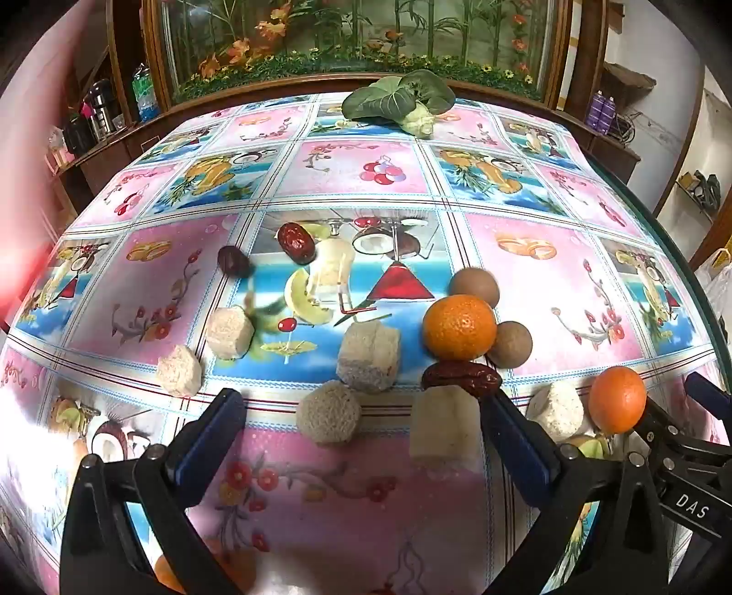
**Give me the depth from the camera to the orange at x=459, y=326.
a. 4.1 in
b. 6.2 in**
a

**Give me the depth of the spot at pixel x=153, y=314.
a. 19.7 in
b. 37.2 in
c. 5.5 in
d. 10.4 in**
c

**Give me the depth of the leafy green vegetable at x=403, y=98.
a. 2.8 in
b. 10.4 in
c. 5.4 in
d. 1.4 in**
b

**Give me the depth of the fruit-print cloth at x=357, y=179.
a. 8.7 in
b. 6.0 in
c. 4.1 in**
a

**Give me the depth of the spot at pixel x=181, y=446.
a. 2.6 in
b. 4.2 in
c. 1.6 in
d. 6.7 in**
a

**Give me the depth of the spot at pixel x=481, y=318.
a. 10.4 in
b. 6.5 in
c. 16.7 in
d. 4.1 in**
d

